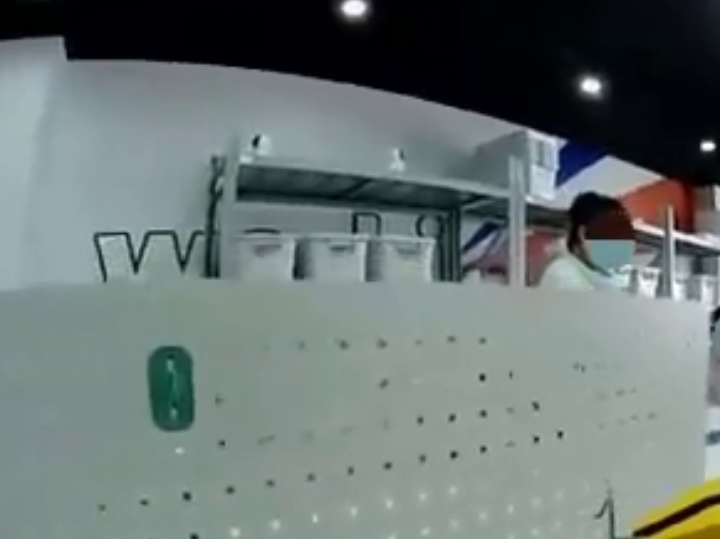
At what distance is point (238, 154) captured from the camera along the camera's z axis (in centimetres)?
212.0

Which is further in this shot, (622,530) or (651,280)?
(651,280)

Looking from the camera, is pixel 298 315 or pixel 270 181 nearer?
pixel 298 315

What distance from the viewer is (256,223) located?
2772 mm

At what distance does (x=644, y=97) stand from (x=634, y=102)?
0.371 feet

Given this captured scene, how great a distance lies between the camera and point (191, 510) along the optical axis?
265 mm

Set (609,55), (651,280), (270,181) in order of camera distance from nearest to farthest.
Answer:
(270,181)
(609,55)
(651,280)

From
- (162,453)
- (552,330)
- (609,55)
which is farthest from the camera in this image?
(609,55)

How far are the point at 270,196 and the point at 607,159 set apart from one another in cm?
286.9

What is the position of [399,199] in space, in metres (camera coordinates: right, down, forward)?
(0.208, -0.392, 2.915)

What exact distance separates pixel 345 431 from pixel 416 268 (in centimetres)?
217.2

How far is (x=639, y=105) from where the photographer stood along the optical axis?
12.028 ft

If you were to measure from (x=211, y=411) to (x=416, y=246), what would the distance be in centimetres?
222.1

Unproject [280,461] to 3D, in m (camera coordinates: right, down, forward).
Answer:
(-0.050, 0.108, 0.290)

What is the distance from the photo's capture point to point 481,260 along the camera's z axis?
3.171 meters

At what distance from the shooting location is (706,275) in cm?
370.2

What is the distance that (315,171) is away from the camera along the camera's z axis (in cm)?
235.6

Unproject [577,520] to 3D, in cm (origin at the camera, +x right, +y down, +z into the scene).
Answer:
(17.9, 21.2, 37.7)

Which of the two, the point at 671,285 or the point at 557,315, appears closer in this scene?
the point at 557,315

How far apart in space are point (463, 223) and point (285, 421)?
3.111 m

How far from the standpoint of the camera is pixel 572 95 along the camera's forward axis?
3.651m

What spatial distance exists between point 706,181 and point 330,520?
5.481m

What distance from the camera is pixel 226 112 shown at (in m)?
2.770
